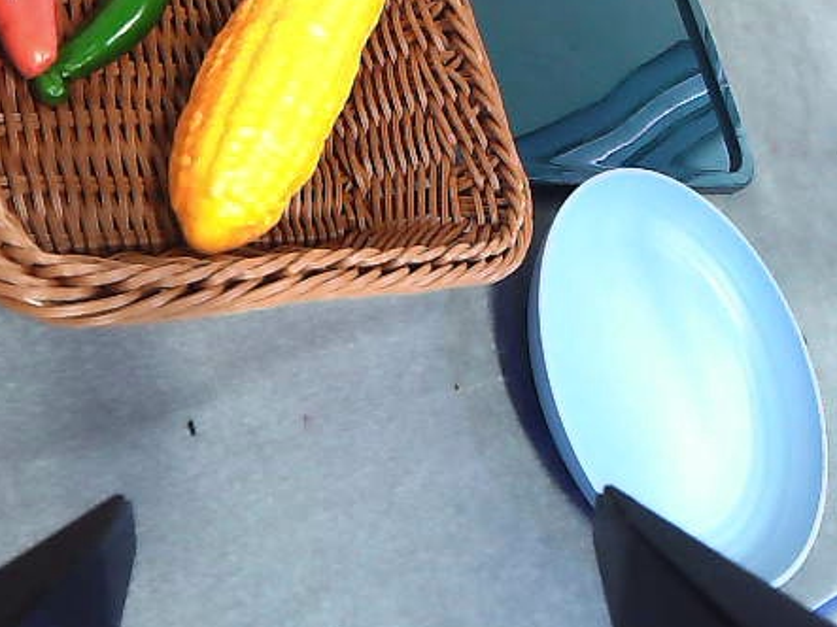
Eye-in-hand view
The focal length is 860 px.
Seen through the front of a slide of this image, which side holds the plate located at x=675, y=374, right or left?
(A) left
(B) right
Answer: (B) right
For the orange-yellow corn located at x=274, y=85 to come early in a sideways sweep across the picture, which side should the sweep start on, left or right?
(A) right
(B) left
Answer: (B) left
